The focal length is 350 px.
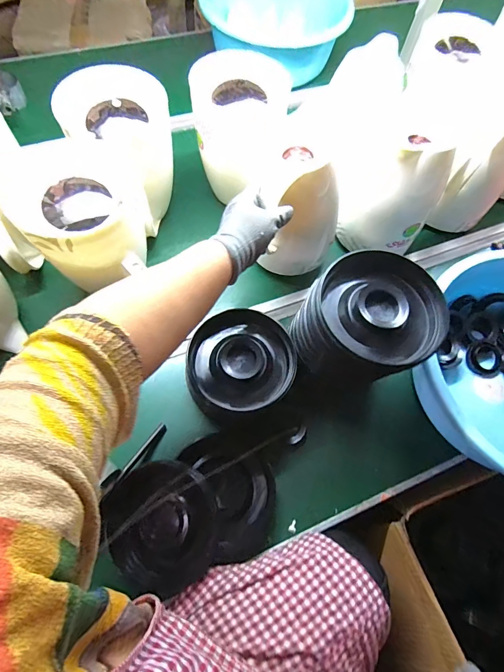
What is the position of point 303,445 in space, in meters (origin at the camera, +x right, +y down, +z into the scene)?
(0.082, 0.174, 0.552)

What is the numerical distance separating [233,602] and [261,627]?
40mm

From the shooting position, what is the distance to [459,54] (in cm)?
69.9

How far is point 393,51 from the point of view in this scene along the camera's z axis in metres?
0.611

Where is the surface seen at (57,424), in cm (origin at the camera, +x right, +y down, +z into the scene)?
(-12.8, 5.8, 22.7)

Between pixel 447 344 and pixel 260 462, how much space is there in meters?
0.391

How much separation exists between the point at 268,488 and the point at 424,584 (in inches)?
10.92

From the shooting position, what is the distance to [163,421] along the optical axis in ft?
1.805

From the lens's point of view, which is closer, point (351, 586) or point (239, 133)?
point (351, 586)

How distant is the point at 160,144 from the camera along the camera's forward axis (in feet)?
1.924

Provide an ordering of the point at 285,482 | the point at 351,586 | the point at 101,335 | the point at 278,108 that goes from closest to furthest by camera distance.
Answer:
the point at 101,335
the point at 351,586
the point at 285,482
the point at 278,108

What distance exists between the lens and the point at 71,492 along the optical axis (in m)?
0.209

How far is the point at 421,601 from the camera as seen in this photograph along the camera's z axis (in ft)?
1.733

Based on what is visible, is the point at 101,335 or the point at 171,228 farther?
the point at 171,228

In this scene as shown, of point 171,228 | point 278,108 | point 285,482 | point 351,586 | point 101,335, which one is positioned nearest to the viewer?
point 101,335

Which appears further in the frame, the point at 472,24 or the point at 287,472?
the point at 472,24

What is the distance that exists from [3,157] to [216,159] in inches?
13.04

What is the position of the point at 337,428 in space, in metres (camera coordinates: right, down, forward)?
(0.141, 0.152, 0.571)

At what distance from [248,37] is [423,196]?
80.7 centimetres

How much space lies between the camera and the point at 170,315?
0.343m

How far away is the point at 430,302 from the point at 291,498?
0.342m

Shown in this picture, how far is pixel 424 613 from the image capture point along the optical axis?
527mm

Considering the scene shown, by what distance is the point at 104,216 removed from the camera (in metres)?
0.480
